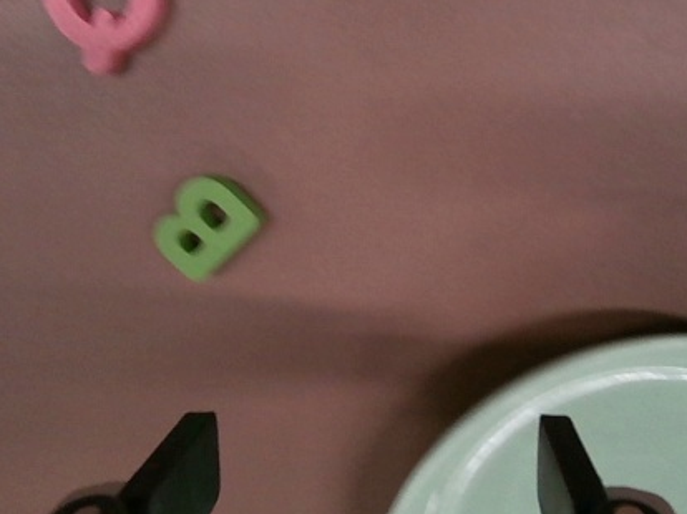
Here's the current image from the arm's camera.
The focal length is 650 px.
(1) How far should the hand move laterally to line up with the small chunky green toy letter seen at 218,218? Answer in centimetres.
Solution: 5.4 cm to the left
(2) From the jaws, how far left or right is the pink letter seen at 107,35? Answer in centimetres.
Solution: 8.1 cm to the left
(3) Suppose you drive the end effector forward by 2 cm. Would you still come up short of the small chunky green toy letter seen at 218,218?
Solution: yes
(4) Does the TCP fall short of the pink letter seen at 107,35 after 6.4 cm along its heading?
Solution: no
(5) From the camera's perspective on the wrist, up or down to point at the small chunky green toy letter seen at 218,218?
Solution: up
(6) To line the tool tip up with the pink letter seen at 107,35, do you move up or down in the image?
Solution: up
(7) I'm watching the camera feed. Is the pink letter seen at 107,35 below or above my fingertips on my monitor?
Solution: above
